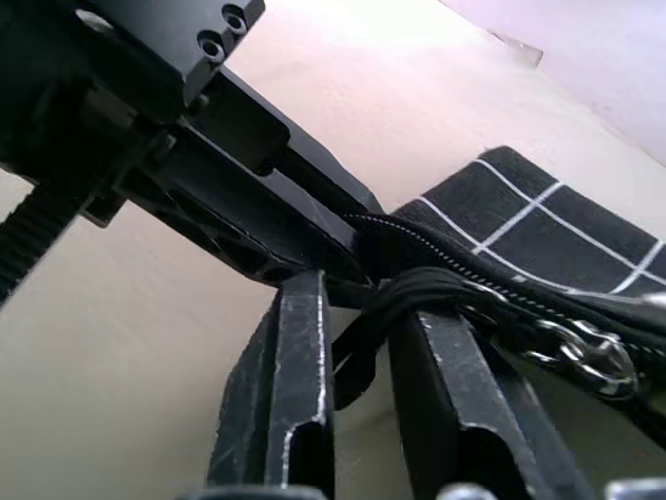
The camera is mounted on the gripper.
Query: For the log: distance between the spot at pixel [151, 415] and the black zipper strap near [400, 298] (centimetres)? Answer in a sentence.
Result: As the crow flies, the spot at pixel [151, 415] to the black zipper strap near [400, 298] is 9.3 centimetres.
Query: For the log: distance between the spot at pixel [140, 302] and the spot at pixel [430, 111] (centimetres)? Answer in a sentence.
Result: As the crow flies, the spot at pixel [140, 302] to the spot at pixel [430, 111] is 14.0 centimetres.
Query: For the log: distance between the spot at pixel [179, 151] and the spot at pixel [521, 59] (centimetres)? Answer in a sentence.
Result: As the crow flies, the spot at pixel [179, 151] to the spot at pixel [521, 59] is 18.3 centimetres.
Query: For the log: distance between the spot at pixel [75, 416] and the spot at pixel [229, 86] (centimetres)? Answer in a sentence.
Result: As the crow flies, the spot at pixel [75, 416] to the spot at pixel [229, 86] is 10.4 centimetres.
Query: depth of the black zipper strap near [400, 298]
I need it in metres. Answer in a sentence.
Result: The distance between the lens and the black zipper strap near [400, 298] is 0.082 metres.
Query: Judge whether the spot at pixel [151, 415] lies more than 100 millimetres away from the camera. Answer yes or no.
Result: Yes.
